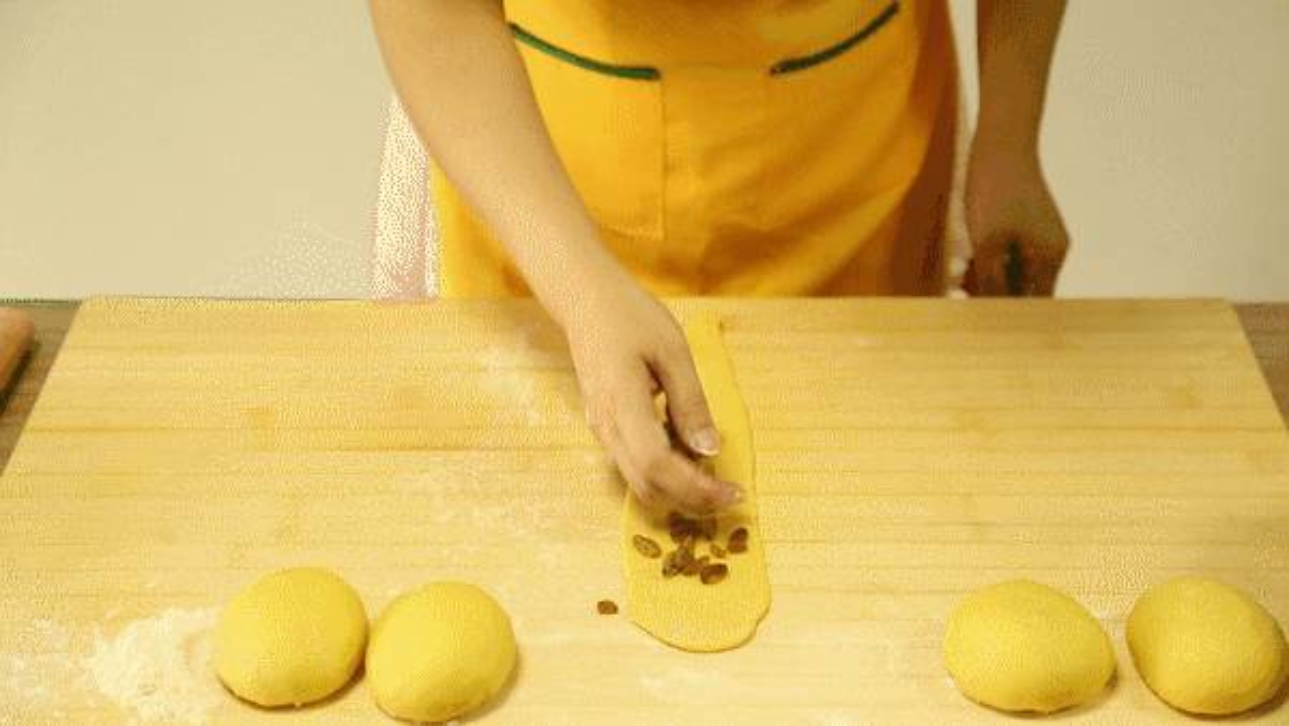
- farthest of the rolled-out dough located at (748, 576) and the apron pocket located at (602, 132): apron pocket
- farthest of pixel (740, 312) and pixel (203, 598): pixel (740, 312)
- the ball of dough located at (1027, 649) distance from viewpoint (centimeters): 106.3
